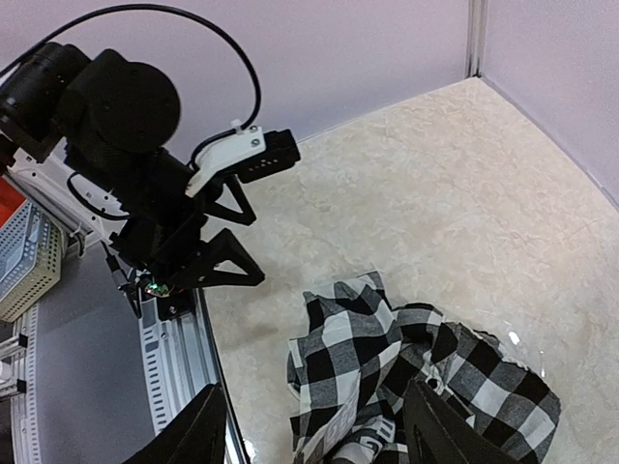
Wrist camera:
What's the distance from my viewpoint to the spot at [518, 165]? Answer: That's 50.1cm.
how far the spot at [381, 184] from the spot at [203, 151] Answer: I'd say 35.2cm.
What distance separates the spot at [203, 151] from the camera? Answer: Looks like 26.3cm.
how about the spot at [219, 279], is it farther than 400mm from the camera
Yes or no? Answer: No.
